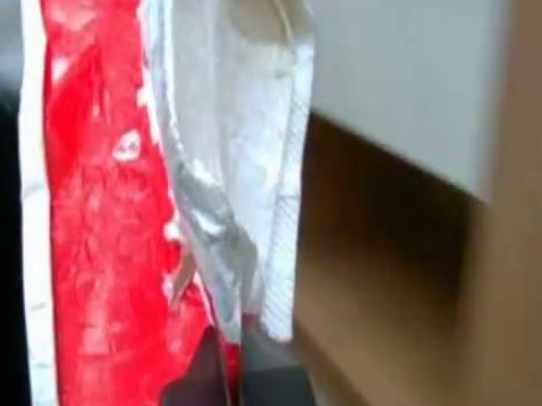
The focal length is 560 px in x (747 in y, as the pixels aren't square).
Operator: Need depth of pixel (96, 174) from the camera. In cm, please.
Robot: About 13.3 cm.
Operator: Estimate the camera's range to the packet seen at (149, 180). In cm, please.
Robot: The camera is 13.1 cm from the packet seen at (149, 180).
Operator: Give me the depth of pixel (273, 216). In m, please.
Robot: That's 0.144 m.
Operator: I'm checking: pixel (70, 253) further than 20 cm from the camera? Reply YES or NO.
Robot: NO
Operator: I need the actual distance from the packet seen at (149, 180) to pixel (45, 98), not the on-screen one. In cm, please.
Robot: Just about 3.3 cm.
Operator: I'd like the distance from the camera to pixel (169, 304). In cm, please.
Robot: Roughly 12.5 cm from the viewpoint.
